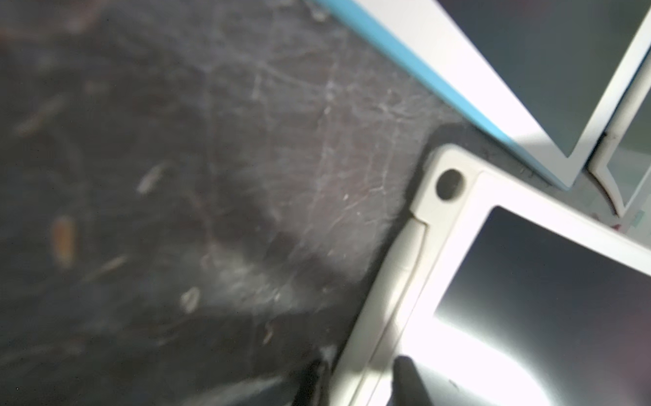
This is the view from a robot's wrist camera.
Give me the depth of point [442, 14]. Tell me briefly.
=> Point [442, 14] lies at roughly 0.063m from the camera.
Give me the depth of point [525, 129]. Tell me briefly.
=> Point [525, 129] lies at roughly 0.107m from the camera.
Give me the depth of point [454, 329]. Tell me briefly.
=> Point [454, 329] lies at roughly 0.097m from the camera.
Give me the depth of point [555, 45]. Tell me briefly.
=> Point [555, 45] lies at roughly 0.094m from the camera.
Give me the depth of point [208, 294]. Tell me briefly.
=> Point [208, 294] lies at roughly 0.063m from the camera.
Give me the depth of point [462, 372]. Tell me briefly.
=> Point [462, 372] lies at roughly 0.103m from the camera.
